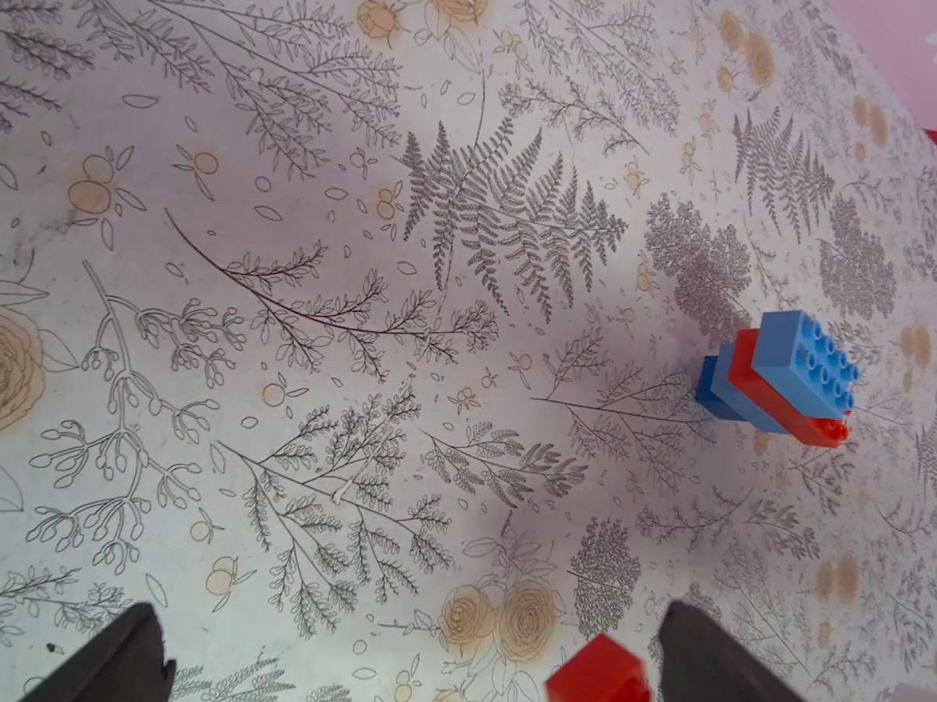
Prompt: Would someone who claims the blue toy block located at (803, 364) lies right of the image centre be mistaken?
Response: No.

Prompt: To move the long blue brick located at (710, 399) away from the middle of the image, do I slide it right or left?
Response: Right.

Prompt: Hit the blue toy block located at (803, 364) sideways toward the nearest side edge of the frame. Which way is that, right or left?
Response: Right.

